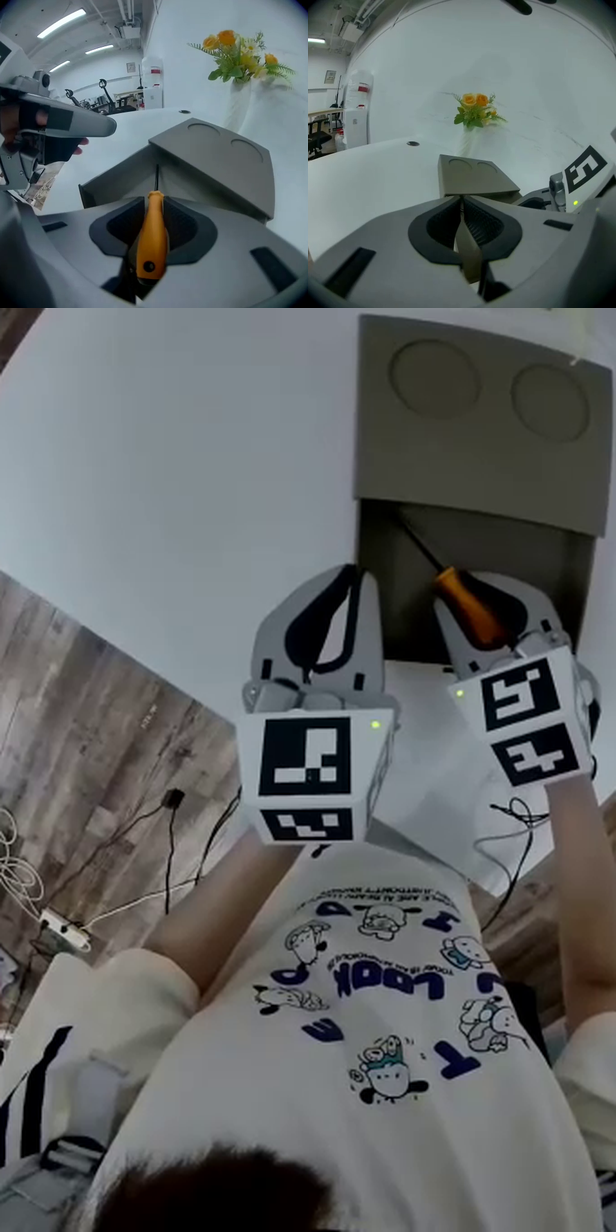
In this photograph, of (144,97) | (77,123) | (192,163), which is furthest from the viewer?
(144,97)

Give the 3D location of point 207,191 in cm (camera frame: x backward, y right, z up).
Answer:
(-12.8, 8.5, -6.0)

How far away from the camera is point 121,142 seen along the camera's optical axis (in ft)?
0.880

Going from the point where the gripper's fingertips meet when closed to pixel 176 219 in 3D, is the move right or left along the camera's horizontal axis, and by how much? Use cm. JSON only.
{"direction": "right", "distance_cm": 2.9}

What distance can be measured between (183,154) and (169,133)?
70mm

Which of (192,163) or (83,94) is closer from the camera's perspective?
(192,163)

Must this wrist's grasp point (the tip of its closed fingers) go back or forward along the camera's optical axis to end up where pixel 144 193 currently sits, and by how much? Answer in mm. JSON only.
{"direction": "forward", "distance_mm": 32}

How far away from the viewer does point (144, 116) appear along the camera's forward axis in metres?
0.428

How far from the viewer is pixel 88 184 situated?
0.391ft

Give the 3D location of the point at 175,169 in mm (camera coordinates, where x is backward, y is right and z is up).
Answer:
(-169, 42, -29)

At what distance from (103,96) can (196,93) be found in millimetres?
4389

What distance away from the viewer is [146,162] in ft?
0.598

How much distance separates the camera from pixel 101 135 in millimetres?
94

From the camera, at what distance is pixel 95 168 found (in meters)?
0.192

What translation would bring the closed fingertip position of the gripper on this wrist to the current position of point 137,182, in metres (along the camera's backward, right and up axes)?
(-0.048, -0.023, 0.002)

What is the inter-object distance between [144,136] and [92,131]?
0.211 m

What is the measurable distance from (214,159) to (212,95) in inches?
16.09

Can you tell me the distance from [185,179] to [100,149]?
238 millimetres

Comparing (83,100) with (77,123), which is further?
(83,100)

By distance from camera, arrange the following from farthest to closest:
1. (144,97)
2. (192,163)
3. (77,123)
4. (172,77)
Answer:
1. (144,97)
2. (172,77)
3. (192,163)
4. (77,123)

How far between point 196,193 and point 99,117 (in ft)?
0.553

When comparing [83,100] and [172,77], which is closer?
[172,77]

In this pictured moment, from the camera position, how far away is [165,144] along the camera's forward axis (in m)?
0.160

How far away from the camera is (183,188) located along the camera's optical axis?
14.2cm

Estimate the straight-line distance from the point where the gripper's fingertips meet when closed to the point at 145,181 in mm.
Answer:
50

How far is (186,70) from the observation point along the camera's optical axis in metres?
0.488

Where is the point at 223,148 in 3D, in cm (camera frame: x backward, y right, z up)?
(-14.6, 12.8, 1.0)
